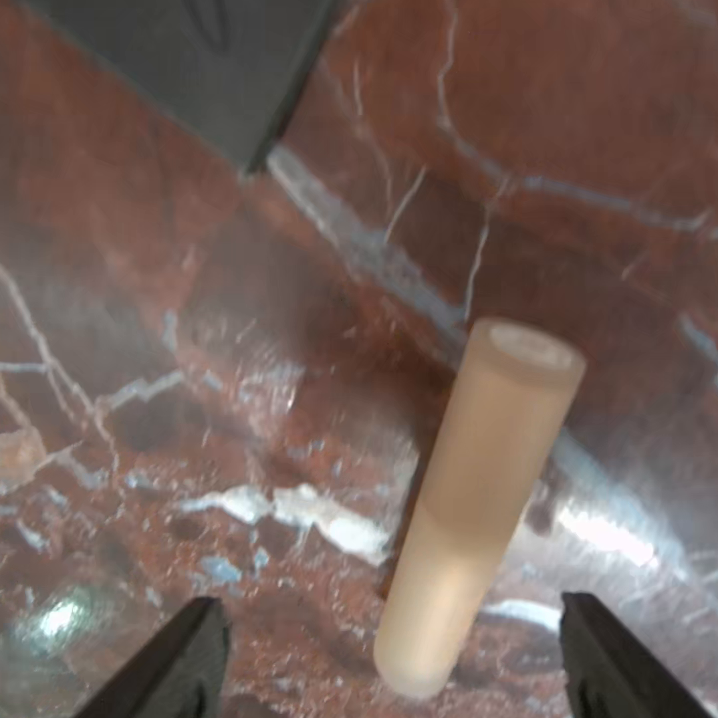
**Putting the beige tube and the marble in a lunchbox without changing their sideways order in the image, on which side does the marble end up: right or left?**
left

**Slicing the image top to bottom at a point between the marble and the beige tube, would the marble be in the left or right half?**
left

